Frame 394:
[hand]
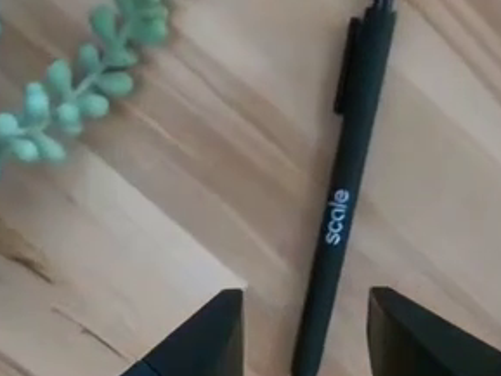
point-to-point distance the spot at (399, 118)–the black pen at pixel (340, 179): 28 mm.
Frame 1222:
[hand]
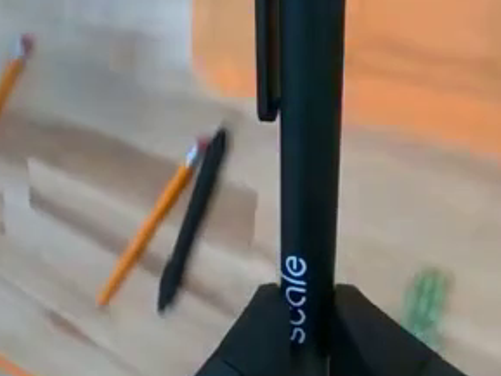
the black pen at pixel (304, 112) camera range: 91 mm.
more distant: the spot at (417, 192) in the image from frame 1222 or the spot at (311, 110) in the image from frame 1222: The spot at (417, 192) in the image from frame 1222.
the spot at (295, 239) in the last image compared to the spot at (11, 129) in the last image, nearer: The spot at (295, 239) in the last image.
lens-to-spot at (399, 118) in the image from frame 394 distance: 184 mm.
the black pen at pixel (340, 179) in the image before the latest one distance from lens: 182 mm.
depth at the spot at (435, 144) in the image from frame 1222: 253 mm.
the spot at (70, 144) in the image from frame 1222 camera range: 423 mm.
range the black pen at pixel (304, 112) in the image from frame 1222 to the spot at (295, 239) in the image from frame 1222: 22 mm.
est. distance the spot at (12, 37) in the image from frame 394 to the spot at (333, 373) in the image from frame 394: 164 mm.
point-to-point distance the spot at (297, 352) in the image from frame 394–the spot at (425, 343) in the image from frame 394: 126 mm.
